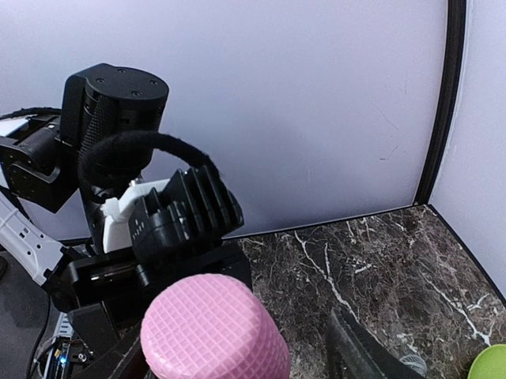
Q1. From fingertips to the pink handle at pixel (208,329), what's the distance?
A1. 3.3 centimeters.

